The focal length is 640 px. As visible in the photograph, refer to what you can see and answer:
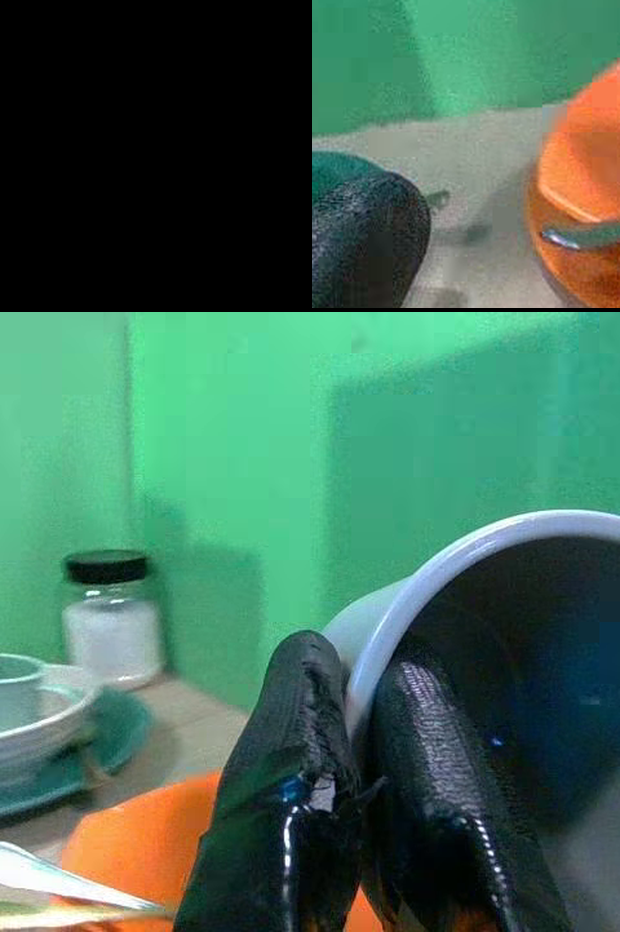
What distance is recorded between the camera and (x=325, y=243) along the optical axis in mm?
77

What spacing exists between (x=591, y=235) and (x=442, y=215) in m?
0.180

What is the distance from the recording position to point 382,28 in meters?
0.477

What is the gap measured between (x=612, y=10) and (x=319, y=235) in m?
0.389

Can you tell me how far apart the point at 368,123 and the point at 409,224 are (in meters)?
0.428

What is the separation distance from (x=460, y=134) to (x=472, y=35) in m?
0.073

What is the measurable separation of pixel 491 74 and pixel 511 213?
0.491 feet

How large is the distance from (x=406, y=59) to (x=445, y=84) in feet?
0.110

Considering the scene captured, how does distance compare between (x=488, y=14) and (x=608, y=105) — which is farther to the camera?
(x=488, y=14)

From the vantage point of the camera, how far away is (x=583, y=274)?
281mm

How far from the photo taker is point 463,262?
332 millimetres

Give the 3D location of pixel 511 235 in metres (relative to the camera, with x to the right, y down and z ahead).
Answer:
(0.025, 0.044, 0.340)

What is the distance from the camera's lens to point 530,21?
1.474ft

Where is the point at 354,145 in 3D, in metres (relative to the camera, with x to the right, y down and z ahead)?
(-0.083, -0.006, 0.499)

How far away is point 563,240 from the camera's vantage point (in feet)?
0.642

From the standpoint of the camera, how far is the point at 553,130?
0.306 metres

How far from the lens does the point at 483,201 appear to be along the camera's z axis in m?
0.379

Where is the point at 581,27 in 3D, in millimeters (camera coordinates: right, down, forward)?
(82, -90, 443)

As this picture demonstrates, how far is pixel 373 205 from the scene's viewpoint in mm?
87
